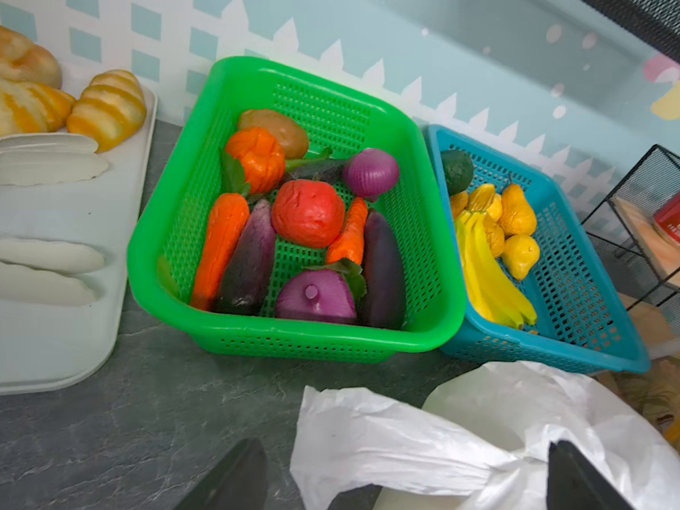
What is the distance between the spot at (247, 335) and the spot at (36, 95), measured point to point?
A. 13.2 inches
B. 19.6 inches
A
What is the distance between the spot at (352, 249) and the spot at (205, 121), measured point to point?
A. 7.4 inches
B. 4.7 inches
A
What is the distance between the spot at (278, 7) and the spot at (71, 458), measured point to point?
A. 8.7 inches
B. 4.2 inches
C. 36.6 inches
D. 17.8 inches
D
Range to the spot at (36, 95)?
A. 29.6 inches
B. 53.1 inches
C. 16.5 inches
C
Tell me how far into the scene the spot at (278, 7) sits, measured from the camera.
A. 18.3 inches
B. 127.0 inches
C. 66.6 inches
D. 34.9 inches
A
